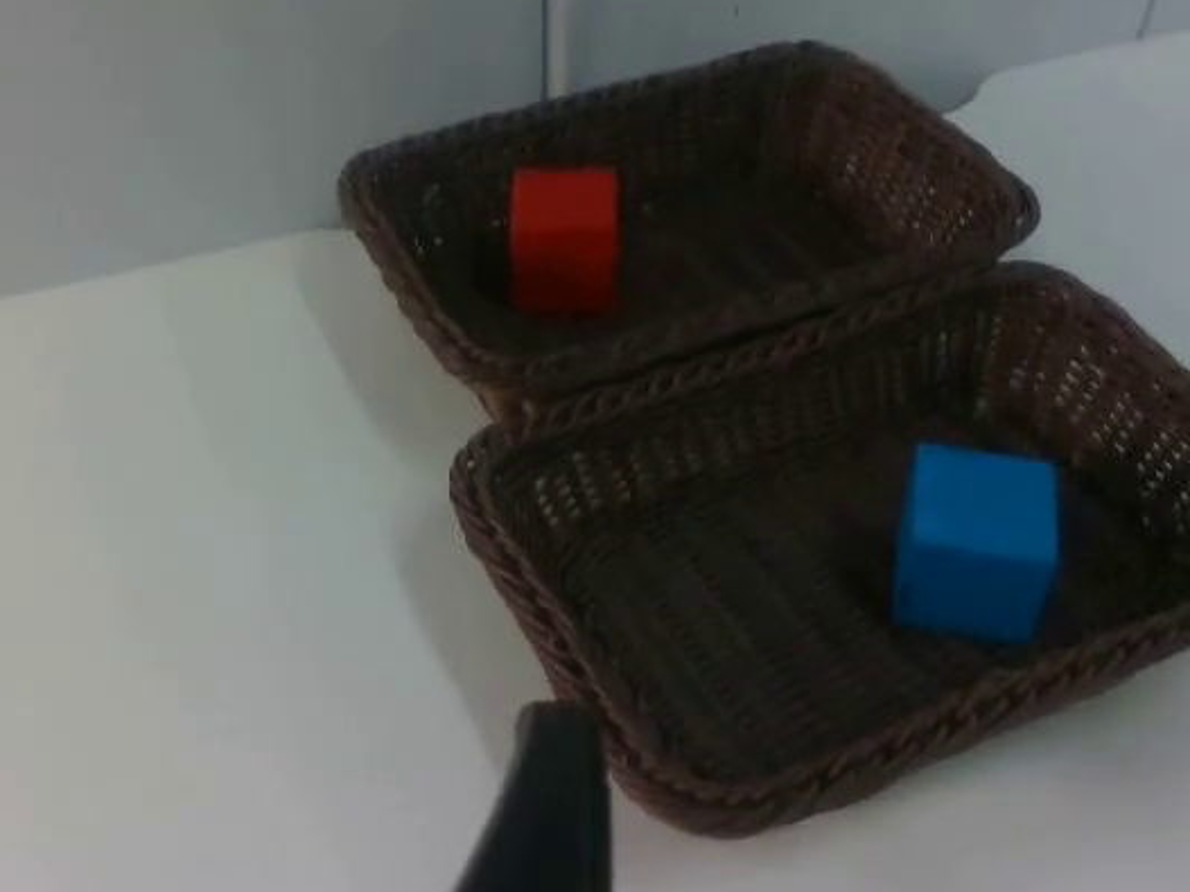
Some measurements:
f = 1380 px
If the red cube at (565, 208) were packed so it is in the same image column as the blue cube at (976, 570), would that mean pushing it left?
No

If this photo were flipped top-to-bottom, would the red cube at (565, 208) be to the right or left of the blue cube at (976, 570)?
Left

